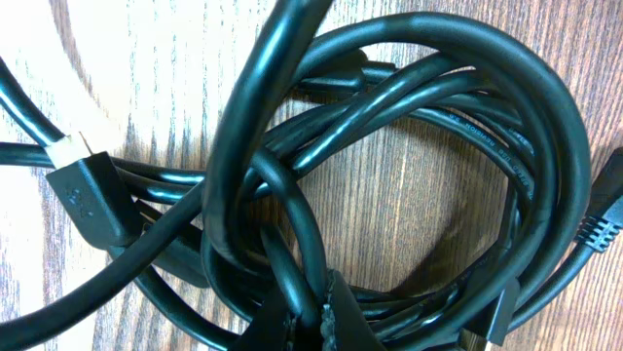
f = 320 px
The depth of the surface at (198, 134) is 10.6 cm.
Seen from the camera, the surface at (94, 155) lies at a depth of 8.3 cm.
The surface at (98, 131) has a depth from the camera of 10.2 cm.
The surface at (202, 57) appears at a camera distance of 10.3 cm.
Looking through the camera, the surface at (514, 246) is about 9.5 cm away.
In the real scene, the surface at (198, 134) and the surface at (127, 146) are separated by 2.3 cm, point to point.
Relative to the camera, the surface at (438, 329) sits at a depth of 10.1 cm.
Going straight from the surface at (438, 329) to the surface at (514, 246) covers 3.5 cm.
